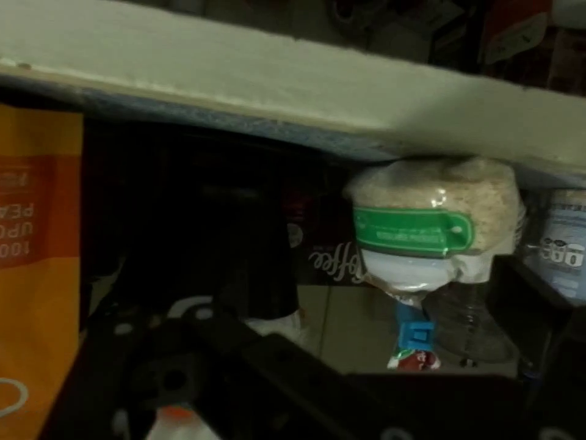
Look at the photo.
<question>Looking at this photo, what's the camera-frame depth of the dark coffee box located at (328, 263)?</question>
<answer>314 millimetres</answer>
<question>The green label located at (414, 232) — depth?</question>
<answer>186 millimetres</answer>
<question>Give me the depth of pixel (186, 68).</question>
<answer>123 millimetres</answer>
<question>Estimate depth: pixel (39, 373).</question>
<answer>187 millimetres</answer>
